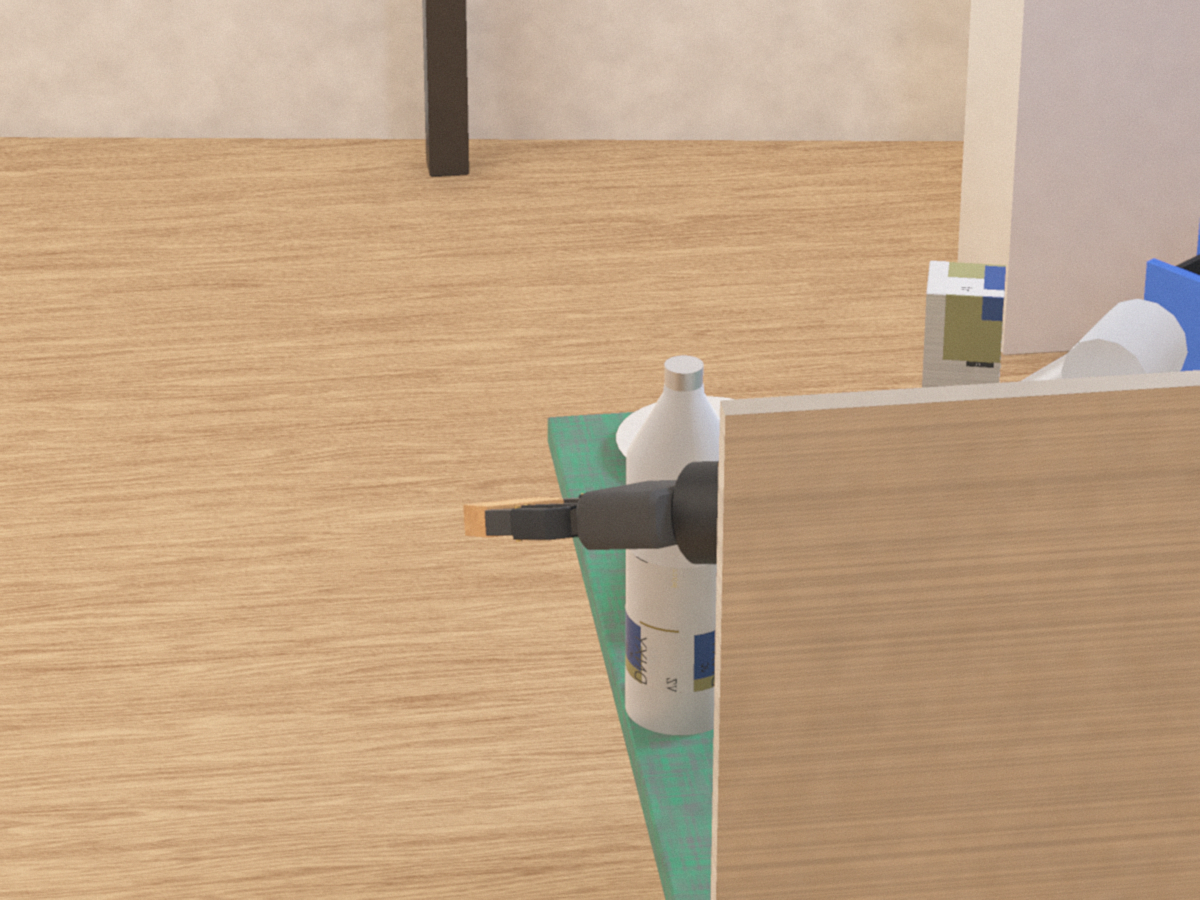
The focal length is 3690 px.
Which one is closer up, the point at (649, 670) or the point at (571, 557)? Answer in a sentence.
Between the point at (649, 670) and the point at (571, 557), the one that comes first in depth is the point at (649, 670).
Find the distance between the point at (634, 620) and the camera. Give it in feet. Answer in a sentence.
Looking through the camera, the point at (634, 620) is about 9.6 feet away.
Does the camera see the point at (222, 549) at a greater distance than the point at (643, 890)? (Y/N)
Y.
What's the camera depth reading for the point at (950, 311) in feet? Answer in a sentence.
The z-distance from the camera to the point at (950, 311) is 10.6 feet.
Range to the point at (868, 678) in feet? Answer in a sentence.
Relative to the camera, the point at (868, 678) sits at a depth of 7.9 feet.
